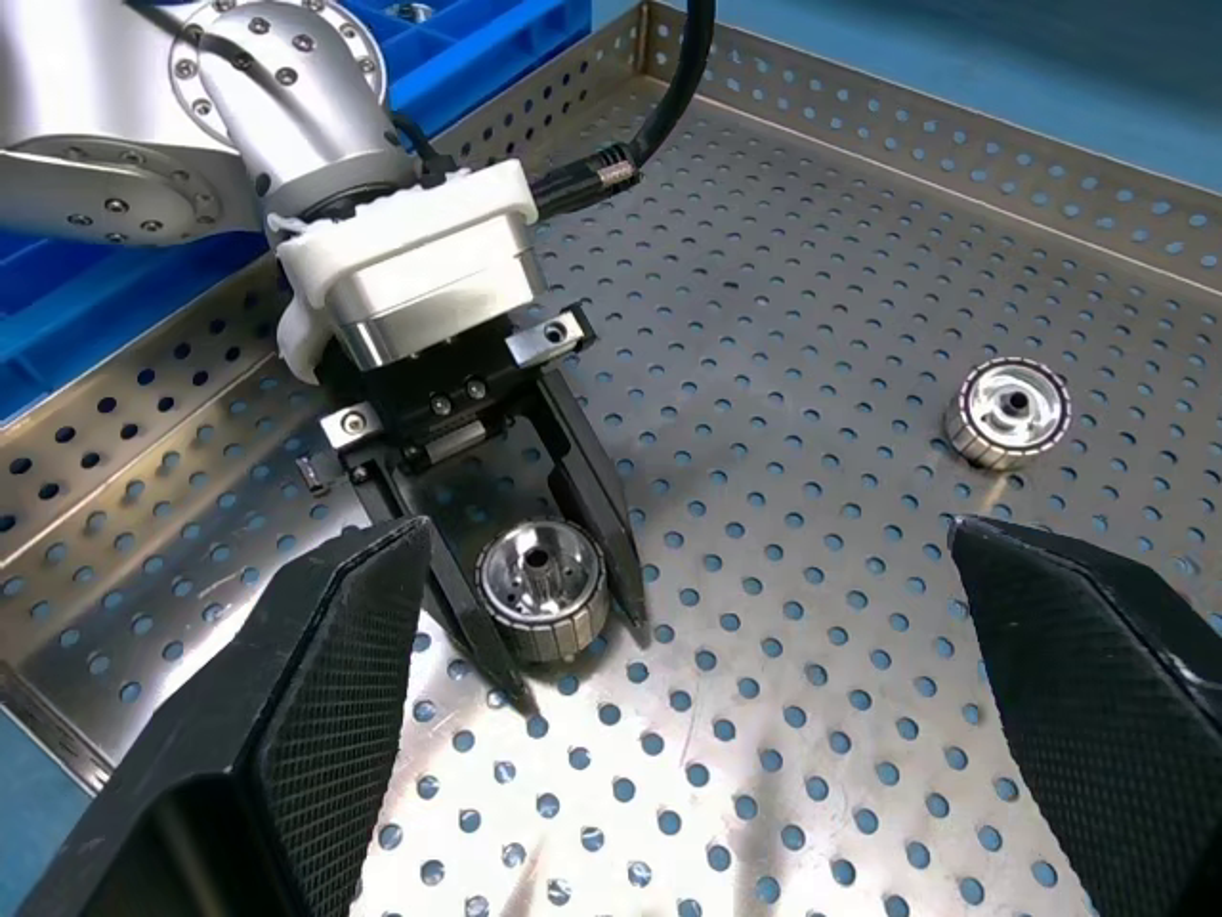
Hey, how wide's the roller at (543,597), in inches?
Best guess: 1.3 inches.
